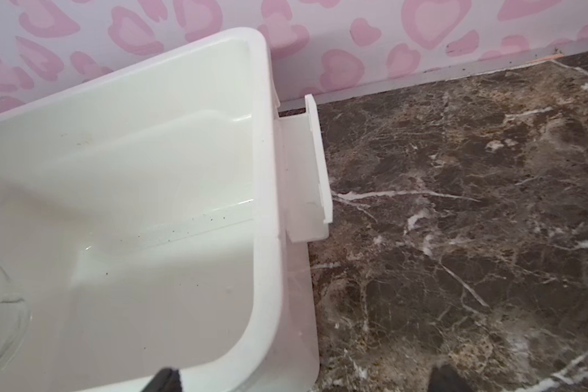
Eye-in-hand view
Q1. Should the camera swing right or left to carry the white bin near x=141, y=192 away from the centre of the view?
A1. right

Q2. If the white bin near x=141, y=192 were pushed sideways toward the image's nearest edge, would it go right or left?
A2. left

